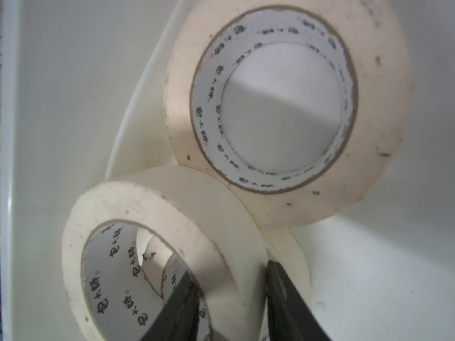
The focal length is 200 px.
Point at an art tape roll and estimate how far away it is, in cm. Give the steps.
Position in the image: (247, 19)
Opposite edges: (164, 106), (407, 106)
Size in the image = 407 - 164 = 243 px
Actual size ≈ 11.6 cm
Depth = focal length * actual size / size in the image = 200 * 11.6 / 243 = 9.5 cm
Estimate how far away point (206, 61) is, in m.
0.110
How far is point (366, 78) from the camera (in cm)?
8.1
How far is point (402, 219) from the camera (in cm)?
11.5
